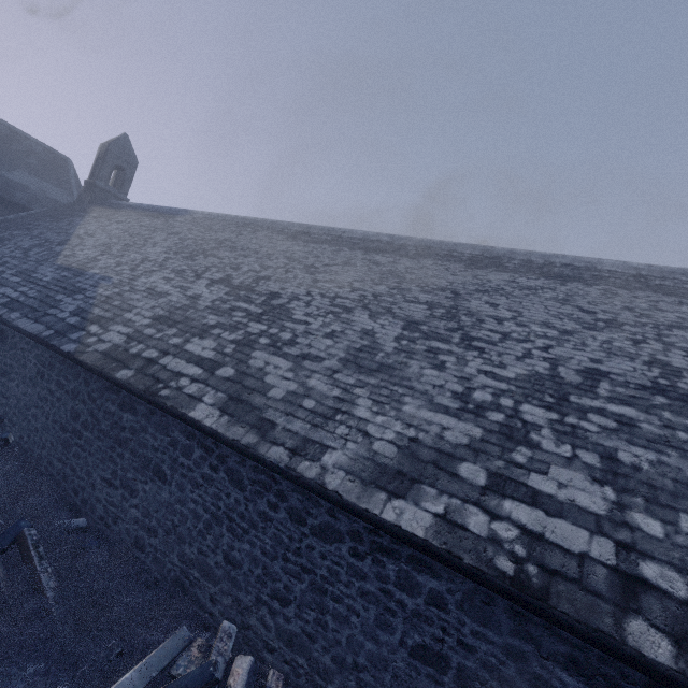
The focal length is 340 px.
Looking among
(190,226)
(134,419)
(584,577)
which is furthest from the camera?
(190,226)

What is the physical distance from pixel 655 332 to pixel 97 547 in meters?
10.8

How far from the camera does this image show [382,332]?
7289 millimetres

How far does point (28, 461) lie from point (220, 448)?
5.30 metres

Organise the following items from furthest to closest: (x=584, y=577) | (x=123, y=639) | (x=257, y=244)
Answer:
(x=257, y=244), (x=123, y=639), (x=584, y=577)

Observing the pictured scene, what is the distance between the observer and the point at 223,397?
5.83 metres

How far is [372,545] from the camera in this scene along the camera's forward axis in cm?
416

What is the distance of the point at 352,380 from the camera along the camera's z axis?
19.8 feet

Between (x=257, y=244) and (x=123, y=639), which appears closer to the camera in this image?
(x=123, y=639)

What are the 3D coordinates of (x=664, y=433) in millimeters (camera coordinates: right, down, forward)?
(4362, 1220, 4676)

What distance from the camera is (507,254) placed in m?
10.1

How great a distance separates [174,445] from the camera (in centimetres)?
580

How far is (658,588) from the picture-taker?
10.7 ft

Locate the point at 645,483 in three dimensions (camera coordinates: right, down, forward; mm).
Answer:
(3599, 1661, 4105)

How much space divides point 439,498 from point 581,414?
2643 millimetres

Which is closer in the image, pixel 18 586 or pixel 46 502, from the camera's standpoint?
pixel 18 586

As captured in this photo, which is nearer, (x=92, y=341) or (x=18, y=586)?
(x=18, y=586)

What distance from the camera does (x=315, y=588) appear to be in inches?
172

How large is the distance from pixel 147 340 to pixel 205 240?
6.86 m

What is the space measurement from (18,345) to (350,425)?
894 centimetres

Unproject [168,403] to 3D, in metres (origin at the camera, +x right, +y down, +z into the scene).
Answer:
(-2.94, 1.00, 5.76)

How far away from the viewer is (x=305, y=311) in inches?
322

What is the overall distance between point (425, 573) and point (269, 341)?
4880mm
